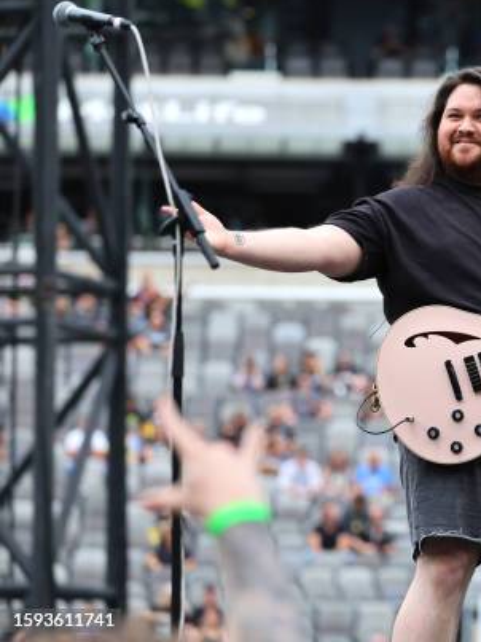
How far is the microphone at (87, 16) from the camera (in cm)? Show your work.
Opposite edges: (52, 10), (132, 25)
True span across the line of sight ≈ 22.1 cm
Span in pixels = sqrt((132 - 52)^2 + (25 - 10)^2) = 81 px
Focal length ≈ 2330 px
Depth = focal length * true span / span in pixels = 2330 * 22.1 / 81 = 635.7 cm
